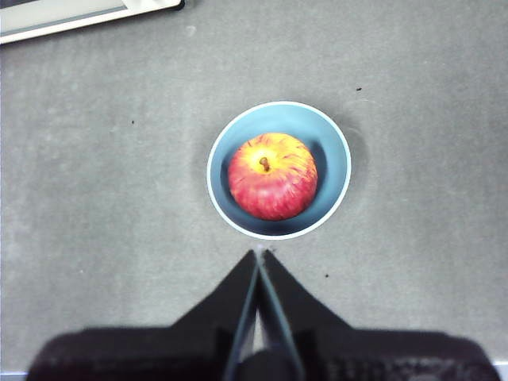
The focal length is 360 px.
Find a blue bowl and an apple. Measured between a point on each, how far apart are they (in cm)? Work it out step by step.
Blue bowl: at (330, 143), depth ≈ 30.9 cm
Apple: at (271, 175), depth ≈ 28.2 cm
Offset across the image ≈ 5.9 cm
Depth offset = 30.9 - 28.2 = 2.7 cm
Total distance = √(offset across the image² + depth offset²) = √(5.9² + 2.7²) = 6.5 cm
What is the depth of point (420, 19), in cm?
36.8
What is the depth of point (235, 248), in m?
0.343
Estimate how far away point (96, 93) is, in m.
0.427
